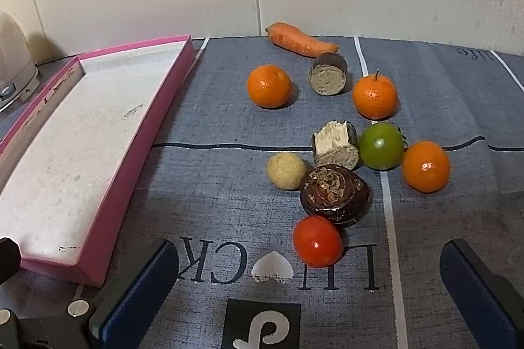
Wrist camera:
Prompt: To put the green fruit at (381, 145) dead centre, is aiming the camera a bit more to the right the correct fix?
Response: Yes

Prompt: After turning the image a quarter turn clockwise, would the carrot sit below or above the green fruit at (381, 145)?
Response: Above

Prompt: If the camera faces along -z, as in OpenGL, which would have the larger z coordinate, the carrot or the pale round fruit at (286, 170)?
Response: The pale round fruit

Prompt: Considering only the pale round fruit at (286, 170) and the carrot, is the pale round fruit at (286, 170) in the foreground or the background?
Response: The foreground

